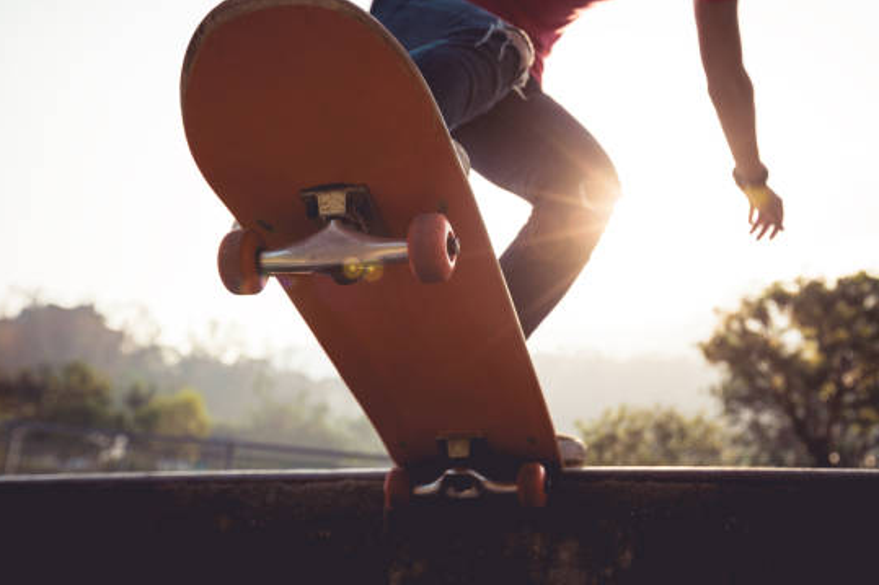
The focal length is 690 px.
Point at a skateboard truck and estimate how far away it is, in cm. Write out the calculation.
Pixel: (341, 245)
Endpoints: (219, 255), (455, 235)
Span in pixels = sqrt((455 - 219)**2 + (255 - 235)**2) = 237 px
Actual span ~ 19.5 cm
Distance = focal length * actual span / span in pixels = 690 * 19.5 / 237 = 56.8 cm
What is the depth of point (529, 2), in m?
0.743
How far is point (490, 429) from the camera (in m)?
0.780
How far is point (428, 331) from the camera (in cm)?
73.6
